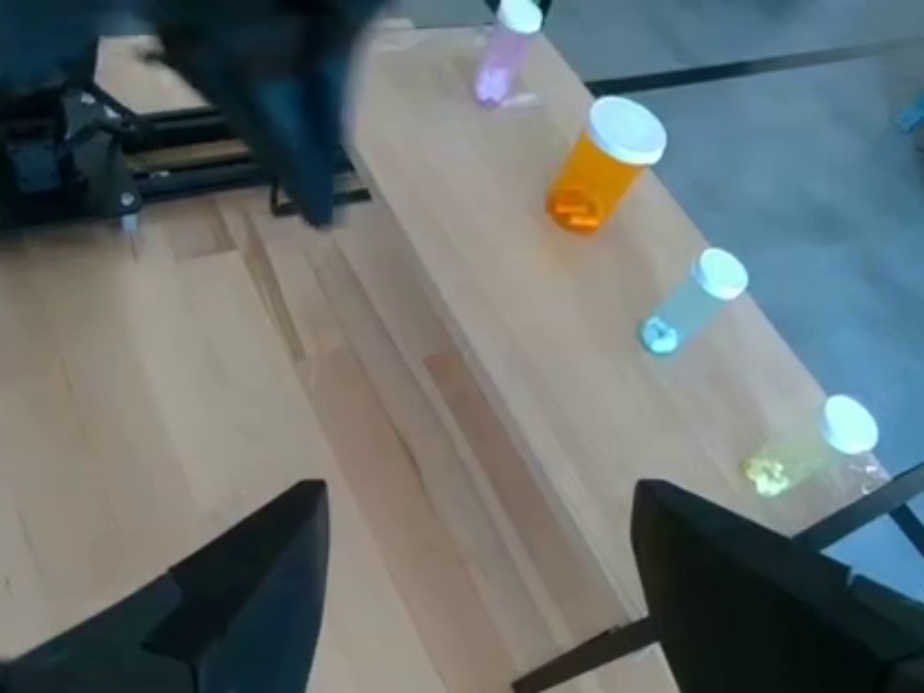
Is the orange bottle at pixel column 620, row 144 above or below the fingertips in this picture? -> Above
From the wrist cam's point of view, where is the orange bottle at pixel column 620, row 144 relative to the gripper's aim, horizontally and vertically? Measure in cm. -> Right by 10.4 cm; up by 4.7 cm
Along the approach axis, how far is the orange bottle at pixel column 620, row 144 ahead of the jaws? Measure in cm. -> 30.4 cm
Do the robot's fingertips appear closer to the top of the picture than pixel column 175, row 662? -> Yes
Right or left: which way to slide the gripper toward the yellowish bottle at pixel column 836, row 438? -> Right
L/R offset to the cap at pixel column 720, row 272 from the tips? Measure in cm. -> Right by 14.6 cm
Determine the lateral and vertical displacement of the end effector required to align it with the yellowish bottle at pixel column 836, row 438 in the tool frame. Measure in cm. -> Right by 18.5 cm; down by 7.6 cm
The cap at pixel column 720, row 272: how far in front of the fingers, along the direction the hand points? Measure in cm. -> 25.5 cm
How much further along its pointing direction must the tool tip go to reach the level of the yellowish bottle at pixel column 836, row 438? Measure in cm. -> 19.6 cm
